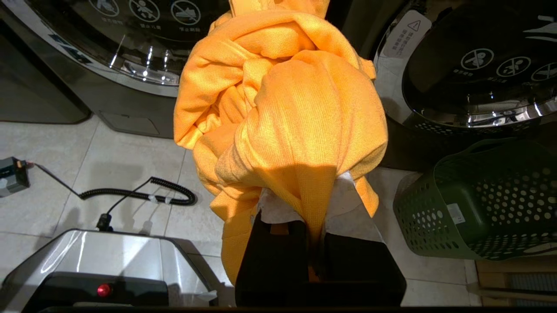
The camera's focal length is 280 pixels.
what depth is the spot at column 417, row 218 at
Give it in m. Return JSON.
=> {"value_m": 0.833}
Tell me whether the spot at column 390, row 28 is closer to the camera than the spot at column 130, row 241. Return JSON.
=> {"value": true}
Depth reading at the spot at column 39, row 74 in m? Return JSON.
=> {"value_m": 0.770}
